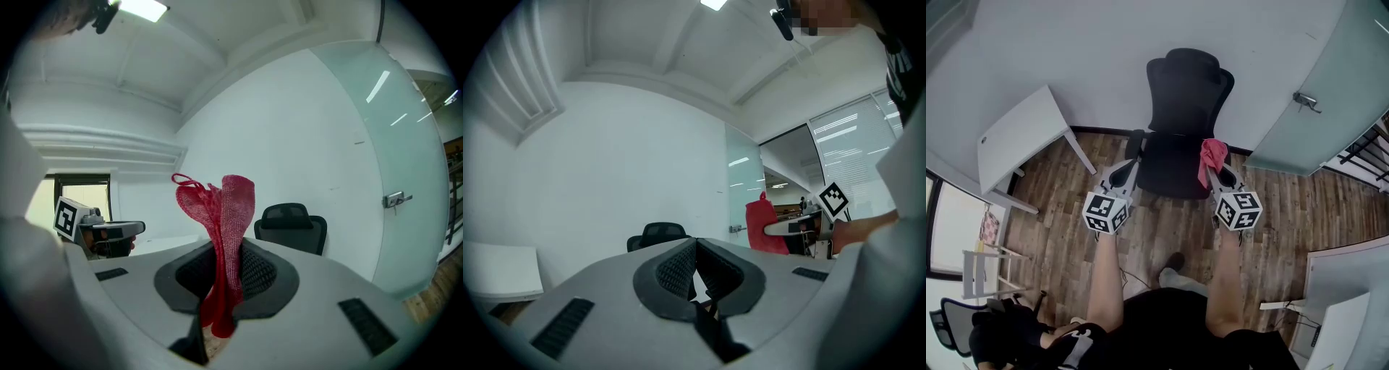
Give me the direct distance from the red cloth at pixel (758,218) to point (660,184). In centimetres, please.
85.7 cm
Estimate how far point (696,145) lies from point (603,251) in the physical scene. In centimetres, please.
135.8 cm
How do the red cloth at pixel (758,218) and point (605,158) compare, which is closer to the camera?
The red cloth at pixel (758,218)
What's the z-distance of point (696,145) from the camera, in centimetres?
122.3 cm
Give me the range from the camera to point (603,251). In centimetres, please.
60.9 cm
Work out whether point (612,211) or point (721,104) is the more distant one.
Point (721,104)
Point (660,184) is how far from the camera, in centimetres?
94.7 cm
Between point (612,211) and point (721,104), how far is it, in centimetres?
242.8 cm
